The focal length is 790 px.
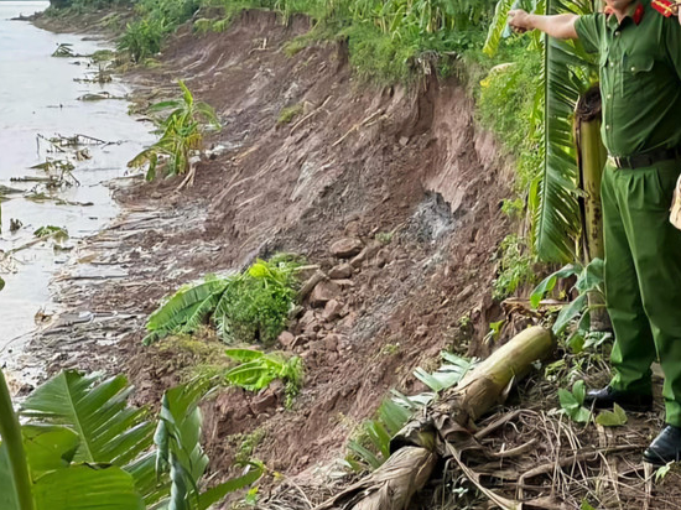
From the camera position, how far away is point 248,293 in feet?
26.1

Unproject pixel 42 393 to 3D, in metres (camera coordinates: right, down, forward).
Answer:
(-0.93, 0.43, 2.62)

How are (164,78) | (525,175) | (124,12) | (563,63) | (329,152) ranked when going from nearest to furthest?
(563,63)
(525,175)
(329,152)
(164,78)
(124,12)

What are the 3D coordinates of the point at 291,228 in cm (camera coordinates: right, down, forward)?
(-57, -32, 947)

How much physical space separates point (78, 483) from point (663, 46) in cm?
212

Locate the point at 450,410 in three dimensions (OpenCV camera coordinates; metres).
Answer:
(0.41, 0.58, 2.98)

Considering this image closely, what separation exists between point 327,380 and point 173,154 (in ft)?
24.4

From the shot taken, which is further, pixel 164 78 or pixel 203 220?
pixel 164 78

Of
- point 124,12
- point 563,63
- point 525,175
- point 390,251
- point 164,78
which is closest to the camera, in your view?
point 563,63

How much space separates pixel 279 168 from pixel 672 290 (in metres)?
9.20

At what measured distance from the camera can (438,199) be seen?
7916mm

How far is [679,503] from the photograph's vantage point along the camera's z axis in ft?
8.01

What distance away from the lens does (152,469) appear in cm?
266

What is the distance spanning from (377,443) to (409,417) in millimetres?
178

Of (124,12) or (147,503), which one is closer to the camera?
(147,503)

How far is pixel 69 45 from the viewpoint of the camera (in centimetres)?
3122

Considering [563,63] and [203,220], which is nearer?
[563,63]

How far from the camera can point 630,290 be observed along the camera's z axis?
289 cm

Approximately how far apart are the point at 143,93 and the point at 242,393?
1468 centimetres

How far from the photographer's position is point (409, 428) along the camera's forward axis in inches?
114

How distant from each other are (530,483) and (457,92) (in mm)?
5933

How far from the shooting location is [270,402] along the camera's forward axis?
686 cm

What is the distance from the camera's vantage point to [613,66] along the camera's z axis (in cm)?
264
